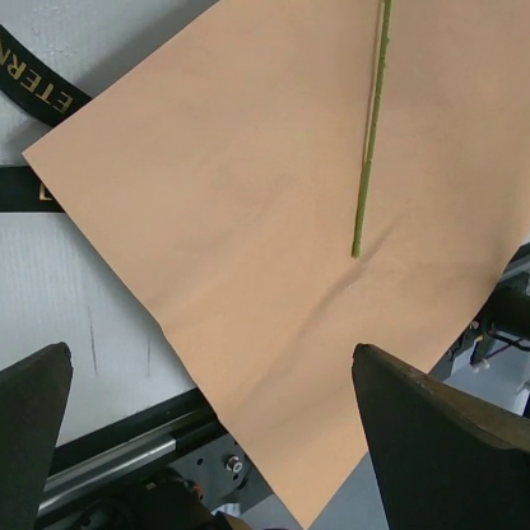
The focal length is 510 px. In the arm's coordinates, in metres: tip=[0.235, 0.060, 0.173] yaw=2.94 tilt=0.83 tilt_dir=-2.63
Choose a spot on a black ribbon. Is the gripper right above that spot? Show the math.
Black ribbon: pixel (29, 83)
Where the gripper would land: (18, 241)
Error right in the image ≈ 0.014 m
Error up in the image ≈ 0.075 m
Image right, in the arm's axes = (cos(yaw), sin(yaw)) = (cos(2.94), sin(2.94)) = (-0.980, 0.200)
Image up, in the arm's axes = (-sin(yaw), cos(yaw)) = (-0.200, -0.980)
Move = error right × image right + error up × image up = 0.014 × (-0.980, 0.200) + 0.075 × (-0.200, -0.980) = (-0.029, -0.071) m
Goal = tip + move = (0.235, 0.060) + (-0.029, -0.071) = (0.206, -0.011) m
Length of the move = √((-0.029)² + (-0.071)²) = 0.077 m
Lined up (within 0.02 m)? 0.077 ≥ 0.02, so no
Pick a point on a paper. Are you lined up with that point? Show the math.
Paper: pixel (208, 172)
Where the gripper would land: (18, 241)
Error right in the image ≈ 0.118 m
Error up in the image ≈ 0.024 m
Image right, in the arm's axes = (cos(yaw), sin(yaw)) = (cos(2.94), sin(2.94)) = (-0.980, 0.200)
Image up, in the arm's axes = (-sin(yaw), cos(yaw)) = (-0.200, -0.980)
Move = error right × image right + error up × image up = 0.118 × (-0.980, 0.200) + 0.024 × (-0.200, -0.980) = (-0.120, 0.000) m
Goal = tip + move = (0.235, 0.060) + (-0.120, 0.000) = (0.115, 0.060) m
Length of the move = √((-0.120)² + 0.000²) = 0.120 m
Lined up (within 0.02 m)? 0.120 ≥ 0.02, so no
